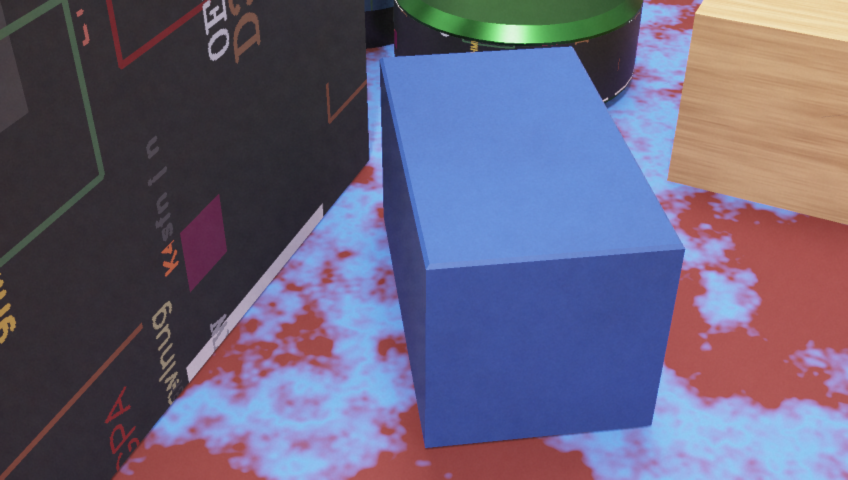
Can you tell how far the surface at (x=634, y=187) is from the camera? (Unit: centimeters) Roughly 22.0 centimetres.
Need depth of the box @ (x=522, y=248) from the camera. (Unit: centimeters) Roughly 20.3 centimetres.
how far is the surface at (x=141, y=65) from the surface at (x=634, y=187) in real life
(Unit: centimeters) Roughly 10.3 centimetres.
